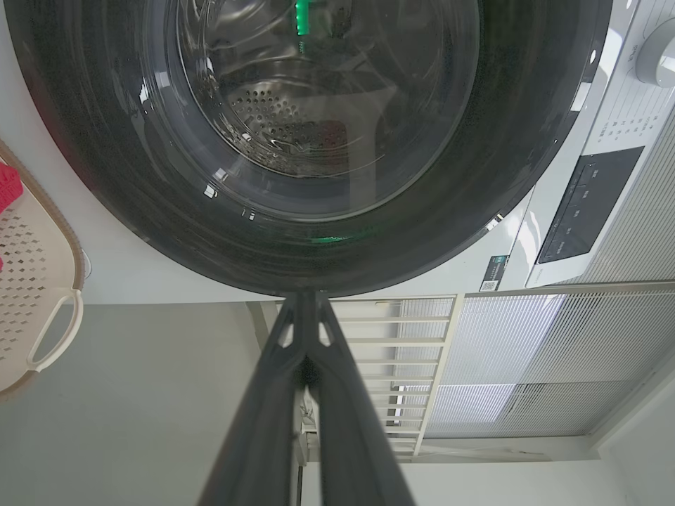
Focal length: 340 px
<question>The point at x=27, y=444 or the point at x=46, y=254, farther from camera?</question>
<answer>the point at x=27, y=444</answer>
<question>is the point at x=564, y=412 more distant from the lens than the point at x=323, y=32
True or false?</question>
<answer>true</answer>
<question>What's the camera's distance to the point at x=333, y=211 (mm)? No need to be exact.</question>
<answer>433 mm</answer>
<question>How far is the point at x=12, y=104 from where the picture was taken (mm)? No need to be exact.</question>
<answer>334 mm</answer>
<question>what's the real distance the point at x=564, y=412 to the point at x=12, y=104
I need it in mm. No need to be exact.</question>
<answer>3099 mm</answer>
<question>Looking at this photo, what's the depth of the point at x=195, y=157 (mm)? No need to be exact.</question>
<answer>381 mm</answer>
